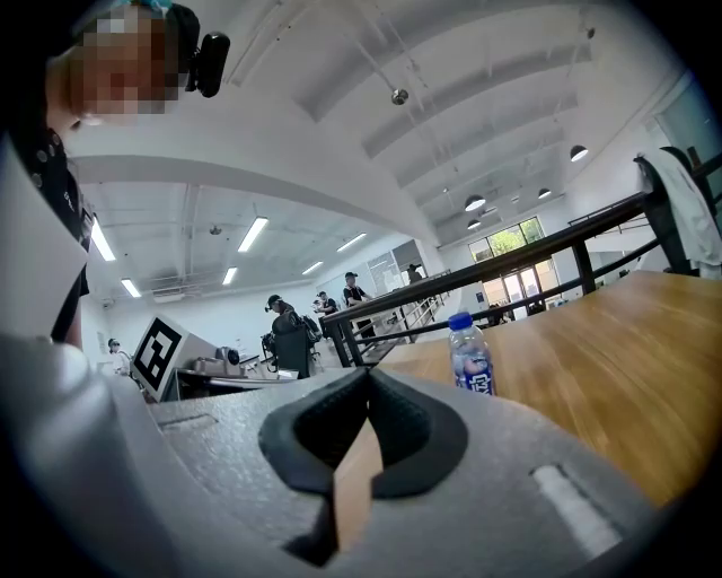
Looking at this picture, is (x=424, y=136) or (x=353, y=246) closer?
(x=424, y=136)

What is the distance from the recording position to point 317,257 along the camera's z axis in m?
6.42

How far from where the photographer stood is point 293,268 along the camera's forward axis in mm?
6308

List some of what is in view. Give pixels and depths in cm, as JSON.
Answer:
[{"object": "blue cap", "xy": [460, 322], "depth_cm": 25.9}]

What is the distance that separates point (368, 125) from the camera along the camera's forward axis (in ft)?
7.94

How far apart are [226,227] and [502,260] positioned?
15.775 ft

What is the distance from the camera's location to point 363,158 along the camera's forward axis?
9.316 feet

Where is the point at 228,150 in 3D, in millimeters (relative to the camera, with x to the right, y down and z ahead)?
(-1020, -1014, 882)

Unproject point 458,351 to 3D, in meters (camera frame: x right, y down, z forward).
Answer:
(0.159, 0.112, 0.255)

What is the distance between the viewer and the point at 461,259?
19.925 feet

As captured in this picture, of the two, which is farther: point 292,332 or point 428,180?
point 428,180

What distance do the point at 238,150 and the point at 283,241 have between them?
412.4 cm

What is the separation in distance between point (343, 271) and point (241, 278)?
3771 mm

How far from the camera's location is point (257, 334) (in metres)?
5.50

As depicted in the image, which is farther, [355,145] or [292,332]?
[355,145]

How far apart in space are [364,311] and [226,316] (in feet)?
20.19

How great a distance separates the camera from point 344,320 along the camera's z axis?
1.24 m

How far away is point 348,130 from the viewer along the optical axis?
2403 millimetres
